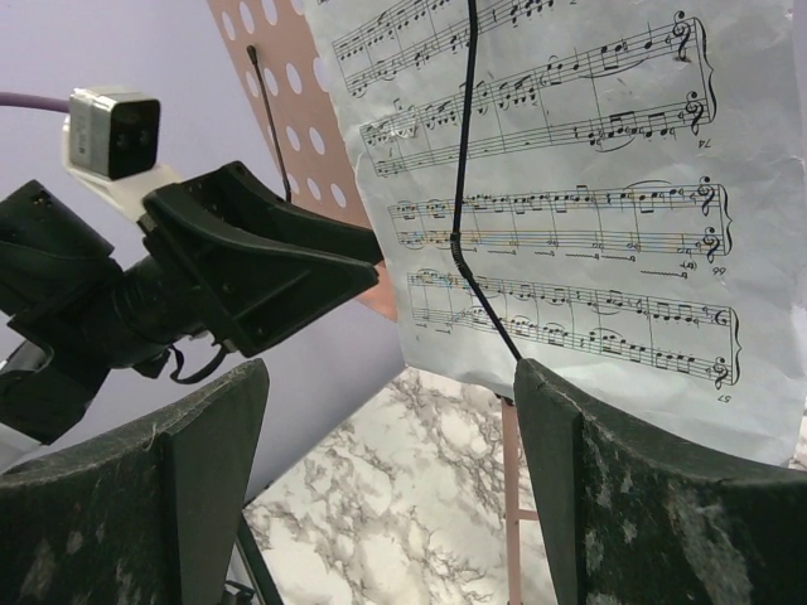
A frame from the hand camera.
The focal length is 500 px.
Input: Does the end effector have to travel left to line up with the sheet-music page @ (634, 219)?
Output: no
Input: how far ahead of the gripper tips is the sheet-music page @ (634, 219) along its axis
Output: approx. 0.055 m
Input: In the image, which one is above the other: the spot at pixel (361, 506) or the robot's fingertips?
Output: the robot's fingertips
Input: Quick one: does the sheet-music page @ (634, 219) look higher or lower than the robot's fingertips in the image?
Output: higher
